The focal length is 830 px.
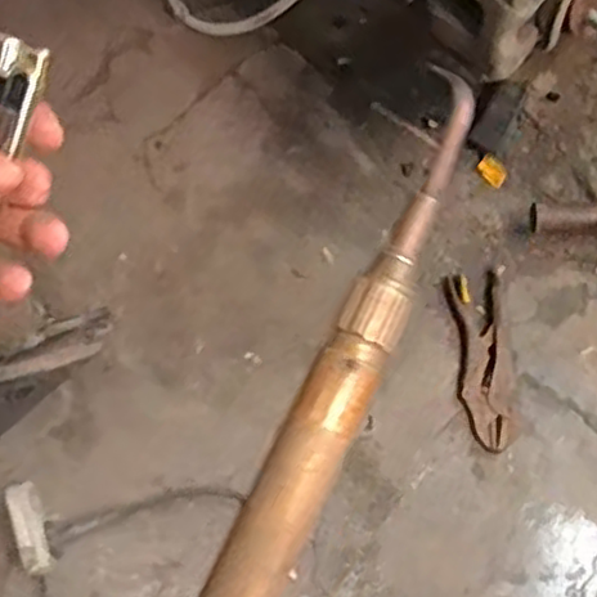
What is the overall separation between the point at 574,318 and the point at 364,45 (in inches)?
17.48

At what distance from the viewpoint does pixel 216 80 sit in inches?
42.04

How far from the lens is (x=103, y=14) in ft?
3.574

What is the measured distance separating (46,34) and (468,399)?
2.260 feet

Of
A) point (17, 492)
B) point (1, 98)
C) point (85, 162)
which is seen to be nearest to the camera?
point (1, 98)

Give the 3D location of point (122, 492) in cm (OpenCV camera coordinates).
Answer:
(-17.2, 19.1, 87.0)

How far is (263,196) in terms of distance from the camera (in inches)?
39.38

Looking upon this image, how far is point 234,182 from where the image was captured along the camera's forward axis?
1.005 meters

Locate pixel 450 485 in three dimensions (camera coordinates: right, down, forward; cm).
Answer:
(15.4, 18.7, 84.1)

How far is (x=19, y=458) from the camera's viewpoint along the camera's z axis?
860 mm

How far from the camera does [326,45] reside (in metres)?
1.092

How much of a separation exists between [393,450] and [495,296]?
215mm

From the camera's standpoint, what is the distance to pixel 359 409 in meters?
0.335

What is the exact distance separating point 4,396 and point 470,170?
615mm

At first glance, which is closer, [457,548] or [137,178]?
[457,548]

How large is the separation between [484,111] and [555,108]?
0.340 ft

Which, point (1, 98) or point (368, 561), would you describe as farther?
point (368, 561)

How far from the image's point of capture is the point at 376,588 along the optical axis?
0.808m

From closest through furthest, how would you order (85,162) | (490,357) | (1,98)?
1. (1,98)
2. (490,357)
3. (85,162)

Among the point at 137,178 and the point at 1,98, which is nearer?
the point at 1,98

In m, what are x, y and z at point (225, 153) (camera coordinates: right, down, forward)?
(-0.088, -0.177, 1.021)

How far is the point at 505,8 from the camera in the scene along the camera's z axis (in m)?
0.637

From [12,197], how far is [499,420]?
0.616m
